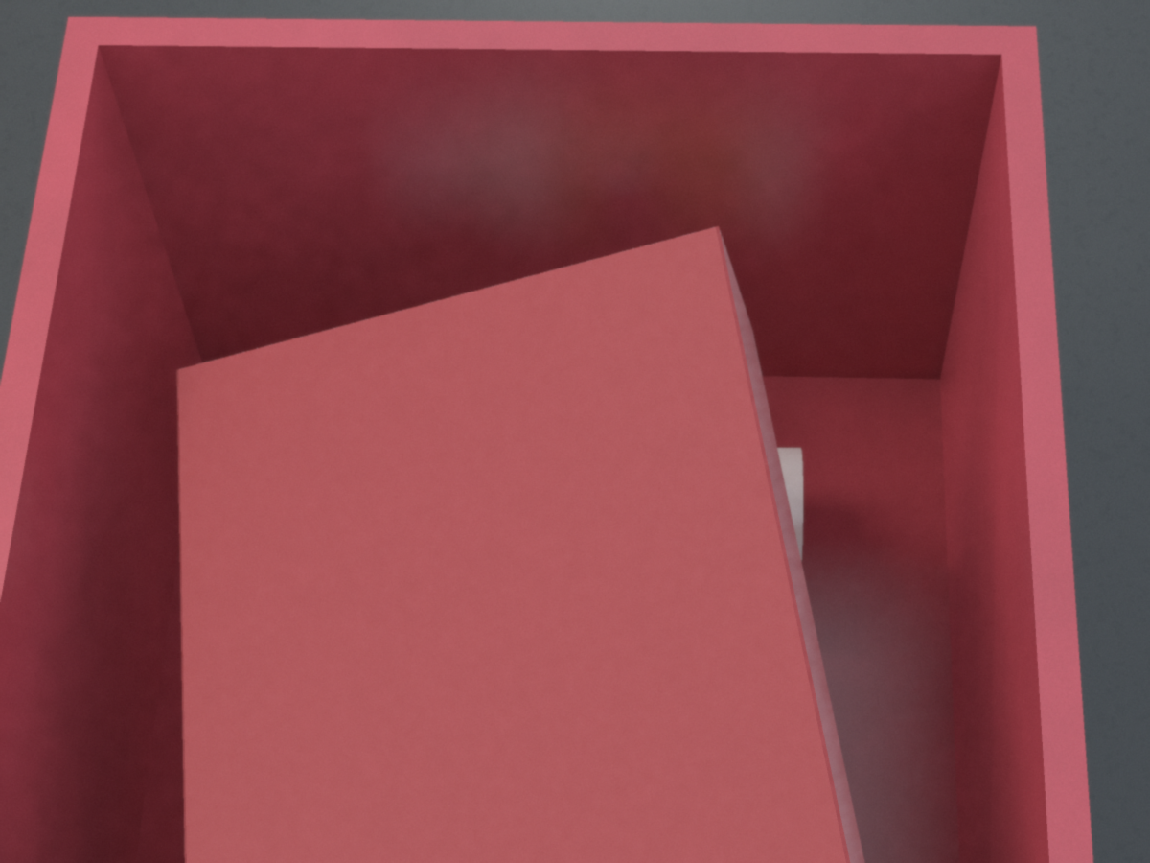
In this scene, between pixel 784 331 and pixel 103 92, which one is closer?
pixel 103 92

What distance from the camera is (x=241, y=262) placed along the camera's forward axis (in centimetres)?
73.4

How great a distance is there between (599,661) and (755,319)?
22.8 cm

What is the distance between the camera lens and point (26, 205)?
2.717ft

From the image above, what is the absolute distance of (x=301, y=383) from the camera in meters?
0.619

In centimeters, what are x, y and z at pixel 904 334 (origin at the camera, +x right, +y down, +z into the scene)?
(10.4, -3.1, 75.5)

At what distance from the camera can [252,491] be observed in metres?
0.602

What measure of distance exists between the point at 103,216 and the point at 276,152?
0.188 feet

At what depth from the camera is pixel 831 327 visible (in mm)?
753

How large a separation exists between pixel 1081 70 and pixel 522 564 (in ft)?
1.208

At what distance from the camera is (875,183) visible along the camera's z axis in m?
0.685

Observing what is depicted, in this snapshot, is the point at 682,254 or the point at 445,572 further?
the point at 682,254

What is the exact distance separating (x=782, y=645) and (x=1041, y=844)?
0.073 meters

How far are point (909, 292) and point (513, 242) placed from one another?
123 mm

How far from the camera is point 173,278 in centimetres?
74.3

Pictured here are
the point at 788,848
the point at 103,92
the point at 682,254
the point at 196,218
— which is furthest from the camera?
the point at 196,218

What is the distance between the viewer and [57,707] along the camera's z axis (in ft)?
2.018

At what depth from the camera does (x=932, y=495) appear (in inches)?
29.79

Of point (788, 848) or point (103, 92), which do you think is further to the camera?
point (103, 92)

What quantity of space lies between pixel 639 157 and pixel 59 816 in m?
0.240

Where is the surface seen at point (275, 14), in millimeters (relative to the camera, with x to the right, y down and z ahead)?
(-108, -150, 866)

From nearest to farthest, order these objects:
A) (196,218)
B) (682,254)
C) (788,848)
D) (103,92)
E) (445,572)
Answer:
1. (788,848)
2. (445,572)
3. (682,254)
4. (103,92)
5. (196,218)

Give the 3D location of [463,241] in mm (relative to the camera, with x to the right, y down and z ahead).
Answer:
(-33, -57, 719)
